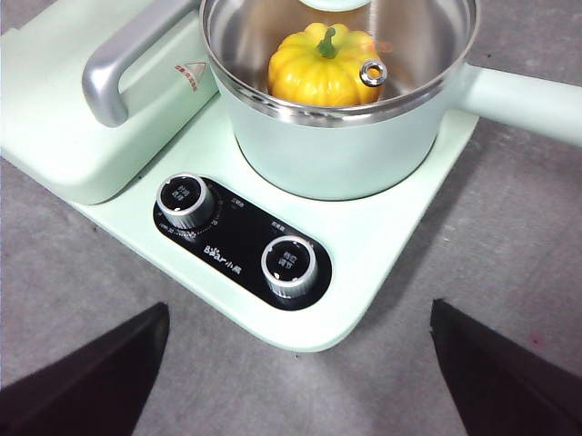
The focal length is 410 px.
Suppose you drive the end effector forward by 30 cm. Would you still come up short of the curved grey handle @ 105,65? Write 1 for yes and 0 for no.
0
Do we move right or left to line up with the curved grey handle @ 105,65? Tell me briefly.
Aligning the TCP with the curved grey handle @ 105,65 requires a shift to the left.
